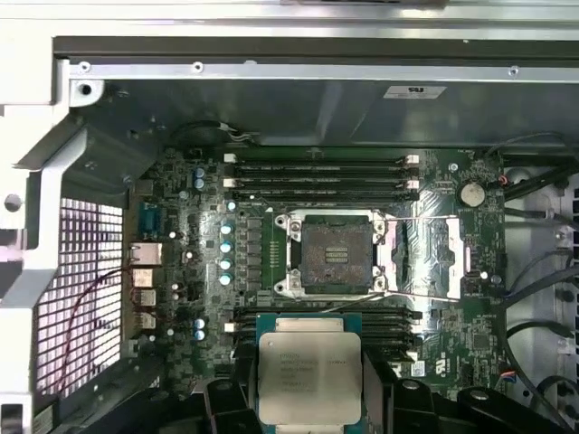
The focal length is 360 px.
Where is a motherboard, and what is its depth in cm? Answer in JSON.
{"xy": [386, 235], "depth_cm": 29.7}
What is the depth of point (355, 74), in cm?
15.6
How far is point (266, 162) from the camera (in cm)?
30.3
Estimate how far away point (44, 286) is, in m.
0.16
